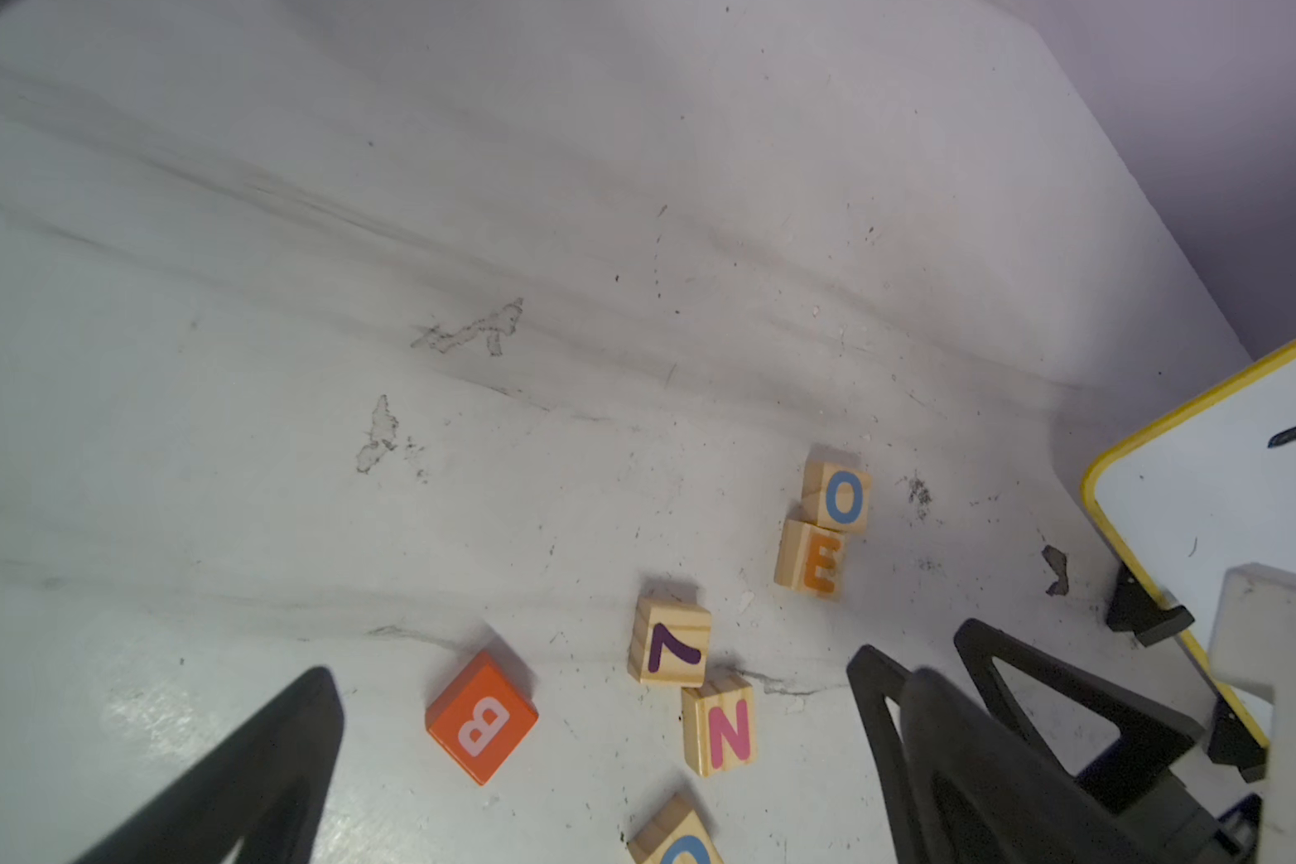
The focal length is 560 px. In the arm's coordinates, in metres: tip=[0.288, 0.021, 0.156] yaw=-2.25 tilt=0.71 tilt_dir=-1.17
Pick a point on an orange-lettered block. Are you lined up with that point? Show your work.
Orange-lettered block: pixel (809, 548)
Going straight down, the gripper lands at: (494, 568)
Error right in the picture ≈ 0.145 m
Error up in the picture ≈ 0.002 m
Picture right, in the arm's axes = (cos(yaw), sin(yaw)) = (cos(-2.25), sin(-2.25)) = (-0.628, -0.778)
Picture up, in the arm's axes = (-sin(yaw), cos(yaw)) = (0.778, -0.628)
Move = error right × picture right + error up × picture up = 0.145 × (-0.628, -0.778) + 0.002 × (0.778, -0.628) = (-0.090, -0.114) m
Goal = tip + move = (0.288, 0.021) + (-0.090, -0.114) = (0.198, -0.093) m
Distance to move = √((-0.090)² + (-0.114)²) = 0.145 m
Lined up (within 0.02 m)? 0.145 ≥ 0.02, so no
